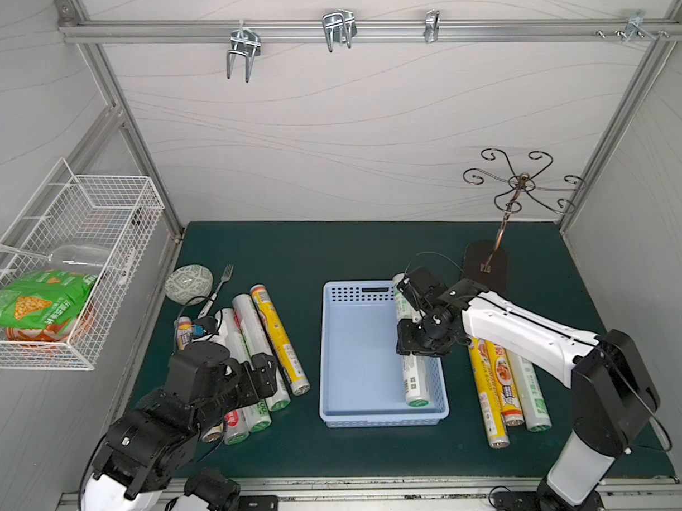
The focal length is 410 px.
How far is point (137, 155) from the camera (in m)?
1.028
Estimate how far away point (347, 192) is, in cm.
116.4
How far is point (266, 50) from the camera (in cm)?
86.6
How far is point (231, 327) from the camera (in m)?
0.967
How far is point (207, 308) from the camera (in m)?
1.036
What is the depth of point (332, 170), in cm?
112.2
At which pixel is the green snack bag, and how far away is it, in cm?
(40, 305), 55.1 cm
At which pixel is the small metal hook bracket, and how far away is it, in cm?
(635, 25), 78.4 cm
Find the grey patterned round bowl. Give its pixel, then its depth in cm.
(190, 285), 106.6 cm
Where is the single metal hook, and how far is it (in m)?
(431, 33), 0.794 m
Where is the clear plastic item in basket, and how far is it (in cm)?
(79, 258), 63.5 cm
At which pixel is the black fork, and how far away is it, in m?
(229, 269), 1.114 m
